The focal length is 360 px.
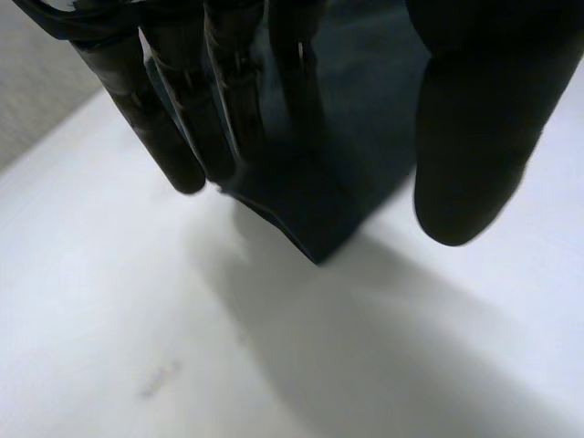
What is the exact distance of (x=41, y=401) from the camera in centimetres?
21.1

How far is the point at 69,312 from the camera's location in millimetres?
251

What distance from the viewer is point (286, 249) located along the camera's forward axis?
21.6 centimetres

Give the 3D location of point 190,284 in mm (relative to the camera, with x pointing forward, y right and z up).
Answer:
(227, -65, -40)

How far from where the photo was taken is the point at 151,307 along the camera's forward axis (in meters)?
0.227

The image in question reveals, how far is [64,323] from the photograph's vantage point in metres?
0.245

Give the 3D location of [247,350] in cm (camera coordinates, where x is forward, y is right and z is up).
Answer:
(18.5, -2.3, -6.7)

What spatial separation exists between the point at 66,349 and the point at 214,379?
0.117 meters

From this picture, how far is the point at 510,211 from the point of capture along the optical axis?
183 mm

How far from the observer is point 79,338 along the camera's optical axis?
232 mm

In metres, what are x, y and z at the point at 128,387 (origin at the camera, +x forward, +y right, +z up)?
(0.197, -0.091, -0.092)

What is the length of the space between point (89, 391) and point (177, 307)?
6.6 cm

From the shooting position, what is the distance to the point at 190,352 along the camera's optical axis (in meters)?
0.197

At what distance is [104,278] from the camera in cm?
26.0

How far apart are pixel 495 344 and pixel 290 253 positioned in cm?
11.2

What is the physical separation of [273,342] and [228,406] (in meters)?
0.036
